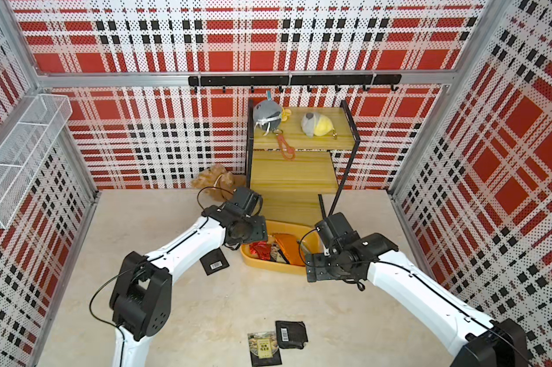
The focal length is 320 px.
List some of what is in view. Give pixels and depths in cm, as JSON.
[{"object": "grey plush toy", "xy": [267, 113], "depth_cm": 87.0}, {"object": "black folded tea bag", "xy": [290, 334], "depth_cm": 88.5}, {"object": "yellow white plush toy", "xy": [313, 124], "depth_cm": 86.6}, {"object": "red orange small tool", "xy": [288, 152], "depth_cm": 86.2}]
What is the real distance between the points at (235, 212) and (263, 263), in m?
0.282
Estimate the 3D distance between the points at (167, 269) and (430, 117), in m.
0.975
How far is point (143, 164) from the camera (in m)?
1.211
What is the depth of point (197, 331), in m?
0.897
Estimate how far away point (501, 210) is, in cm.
79.6
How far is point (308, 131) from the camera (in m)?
0.884
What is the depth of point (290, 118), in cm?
96.6
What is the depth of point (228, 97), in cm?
98.9
